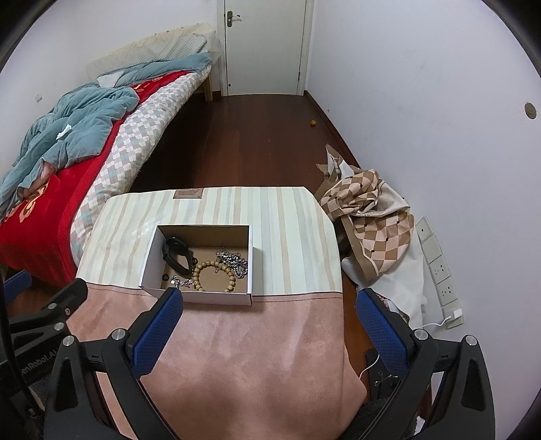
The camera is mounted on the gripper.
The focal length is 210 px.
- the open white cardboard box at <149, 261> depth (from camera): 30.3cm
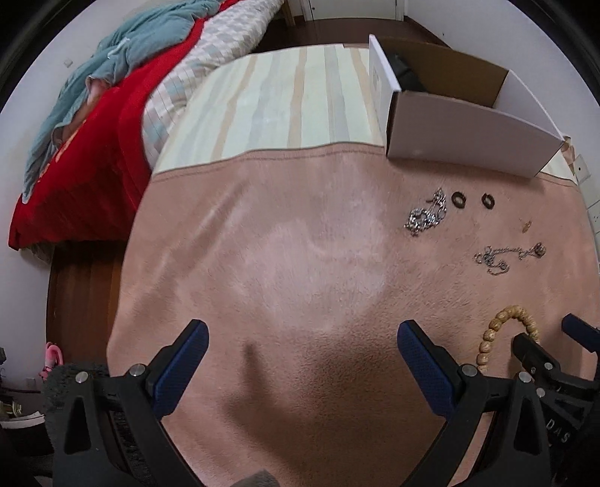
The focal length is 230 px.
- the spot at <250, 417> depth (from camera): 12.9cm
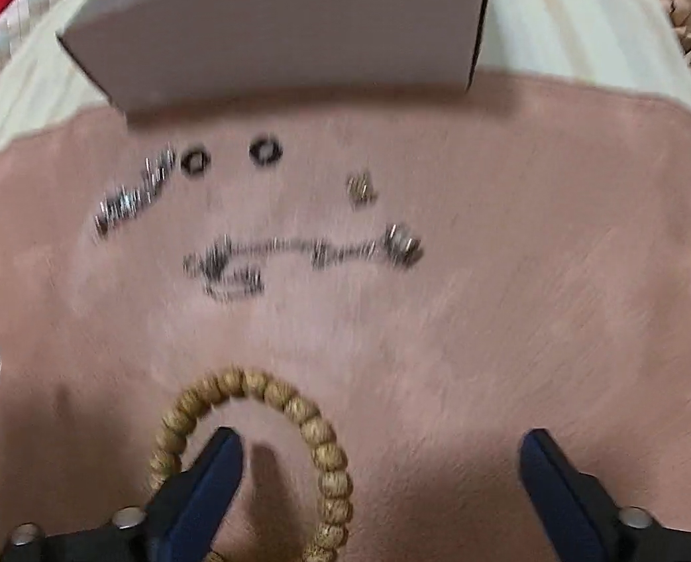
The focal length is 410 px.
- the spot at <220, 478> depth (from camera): 9.3cm
